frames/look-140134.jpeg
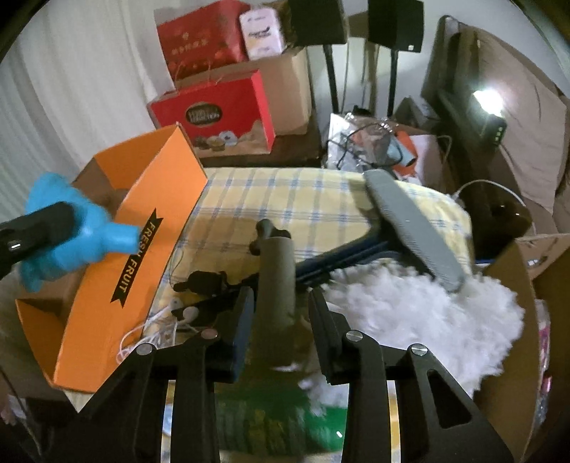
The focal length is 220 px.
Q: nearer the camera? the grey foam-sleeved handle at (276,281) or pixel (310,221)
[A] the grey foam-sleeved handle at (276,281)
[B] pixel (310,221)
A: A
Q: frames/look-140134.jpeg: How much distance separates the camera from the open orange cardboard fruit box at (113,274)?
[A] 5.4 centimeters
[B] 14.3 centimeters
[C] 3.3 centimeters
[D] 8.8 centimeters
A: B
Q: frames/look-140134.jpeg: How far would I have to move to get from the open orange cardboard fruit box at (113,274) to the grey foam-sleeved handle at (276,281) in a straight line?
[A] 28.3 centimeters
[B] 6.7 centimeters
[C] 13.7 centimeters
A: C
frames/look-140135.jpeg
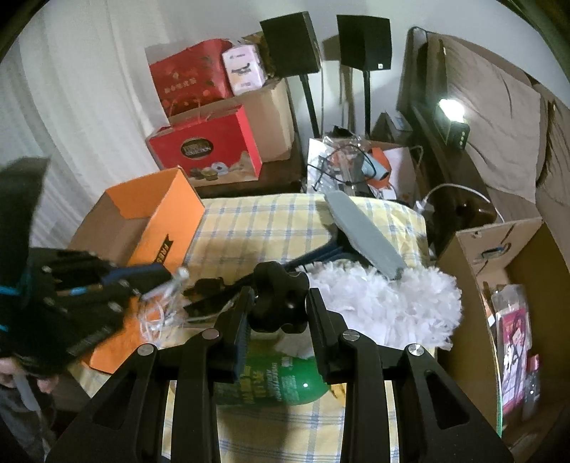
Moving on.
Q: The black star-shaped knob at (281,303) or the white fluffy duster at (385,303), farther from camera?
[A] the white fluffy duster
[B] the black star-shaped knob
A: A
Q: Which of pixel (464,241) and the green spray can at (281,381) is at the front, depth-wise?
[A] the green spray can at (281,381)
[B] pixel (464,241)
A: A
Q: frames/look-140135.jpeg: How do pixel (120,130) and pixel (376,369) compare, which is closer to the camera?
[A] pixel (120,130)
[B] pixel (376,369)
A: B
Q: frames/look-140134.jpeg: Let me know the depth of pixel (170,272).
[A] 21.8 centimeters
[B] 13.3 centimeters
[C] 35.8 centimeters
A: A
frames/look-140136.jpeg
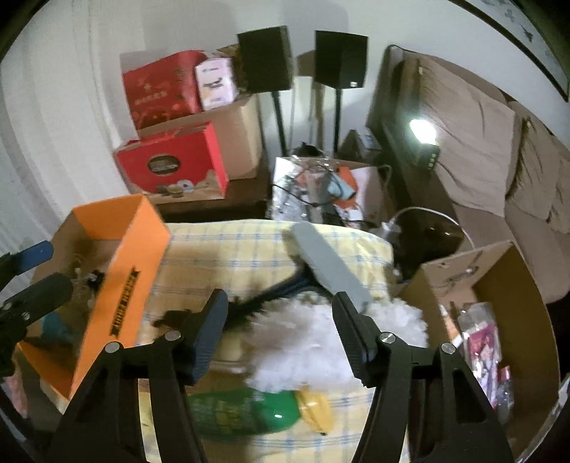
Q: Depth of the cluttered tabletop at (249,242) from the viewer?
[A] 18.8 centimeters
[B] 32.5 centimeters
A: B
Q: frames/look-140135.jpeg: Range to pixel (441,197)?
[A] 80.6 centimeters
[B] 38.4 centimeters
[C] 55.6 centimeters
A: B
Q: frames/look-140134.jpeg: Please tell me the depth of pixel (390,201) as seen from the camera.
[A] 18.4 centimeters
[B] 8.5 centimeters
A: A
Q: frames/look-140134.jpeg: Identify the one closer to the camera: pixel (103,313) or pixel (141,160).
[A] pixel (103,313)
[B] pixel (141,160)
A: A
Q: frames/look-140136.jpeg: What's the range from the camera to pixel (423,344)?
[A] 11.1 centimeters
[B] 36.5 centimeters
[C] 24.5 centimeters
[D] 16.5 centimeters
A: D
